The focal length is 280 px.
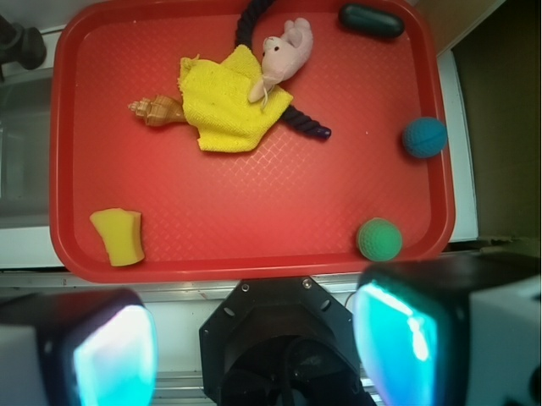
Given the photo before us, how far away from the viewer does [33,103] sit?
11.64 inches

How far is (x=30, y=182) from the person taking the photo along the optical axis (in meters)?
0.291

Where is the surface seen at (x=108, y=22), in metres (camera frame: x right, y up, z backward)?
(-0.171, 0.212, -0.301)

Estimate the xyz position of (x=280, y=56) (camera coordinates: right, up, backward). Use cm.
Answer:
(2.2, 14.3, -25.9)

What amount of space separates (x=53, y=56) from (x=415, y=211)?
0.445m

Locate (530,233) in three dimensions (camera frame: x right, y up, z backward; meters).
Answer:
(0.258, -0.025, -0.238)

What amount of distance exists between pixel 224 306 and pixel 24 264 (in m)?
0.228

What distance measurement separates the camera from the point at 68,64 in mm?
289

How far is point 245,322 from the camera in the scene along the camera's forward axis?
0.814ft

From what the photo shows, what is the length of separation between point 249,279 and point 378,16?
1.029ft

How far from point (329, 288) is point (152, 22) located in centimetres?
35.2

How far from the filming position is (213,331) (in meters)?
0.263

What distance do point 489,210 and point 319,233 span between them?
190mm

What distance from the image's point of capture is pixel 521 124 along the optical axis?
0.239 m

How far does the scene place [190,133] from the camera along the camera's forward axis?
0.959ft

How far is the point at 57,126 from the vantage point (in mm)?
277

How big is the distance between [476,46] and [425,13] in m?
0.067

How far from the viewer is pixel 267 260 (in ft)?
0.923
